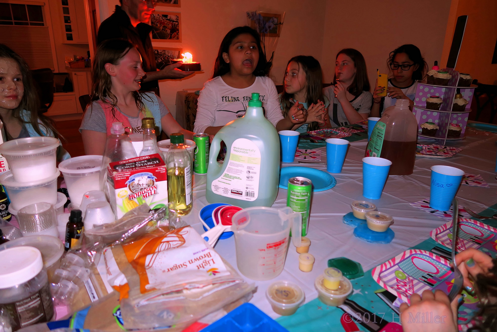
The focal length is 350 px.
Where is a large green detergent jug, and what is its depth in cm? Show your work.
Position in the image: (245, 161)
Endpoints: (236, 205), (258, 94)
Span in the image = sqrt((258 - 236)^2 + (205 - 94)^2) = 113 px
Physical span ≈ 27.0 cm
Depth = focal length * physical span / span in the image = 350 * 27.0 / 113 = 83.6 cm
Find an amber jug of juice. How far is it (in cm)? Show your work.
Position in the image: (395, 138)
Endpoints: (394, 174), (398, 99)
Span in the image = sqrt((398 - 394)^2 + (174 - 99)^2) = 75 px
Physical span ≈ 24.4 cm
Depth = focal length * physical span / span in the image = 350 * 24.4 / 75 = 113.9 cm
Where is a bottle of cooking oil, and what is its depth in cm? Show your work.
Position in the image: (179, 175)
Endpoints: (175, 133), (182, 214)
Span in the image = sqrt((182 - 175)^2 + (214 - 133)^2) = 81 px
Physical span ≈ 19.0 cm
Depth = focal length * physical span / span in the image = 350 * 19.0 / 81 = 82.1 cm
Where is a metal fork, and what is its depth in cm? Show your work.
Position in the image: (457, 271)
Endpoints: (455, 198), (455, 297)
Span in the image = 297 - 198 = 99 px
Physical span ≈ 18.0 cm
Depth = focal length * physical span / span in the image = 350 * 18.0 / 99 = 63.6 cm
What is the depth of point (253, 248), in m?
0.62
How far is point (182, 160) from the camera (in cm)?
79.8
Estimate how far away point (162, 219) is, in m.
0.70
